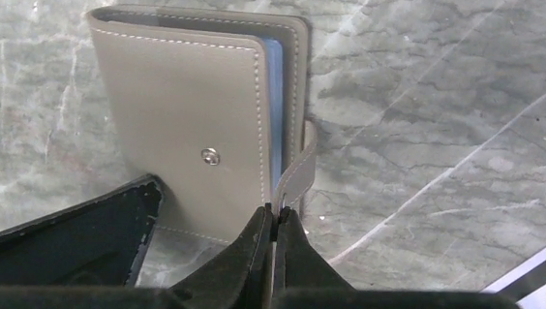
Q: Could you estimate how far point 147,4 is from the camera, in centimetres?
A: About 16.4 centimetres.
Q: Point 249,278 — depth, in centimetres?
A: It's roughly 8.3 centimetres from the lens.
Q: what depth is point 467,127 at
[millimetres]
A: Around 165 millimetres.
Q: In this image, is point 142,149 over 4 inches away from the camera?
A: yes
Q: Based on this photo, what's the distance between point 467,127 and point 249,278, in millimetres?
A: The distance is about 121 millimetres.
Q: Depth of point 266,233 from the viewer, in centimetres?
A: Approximately 11.3 centimetres.
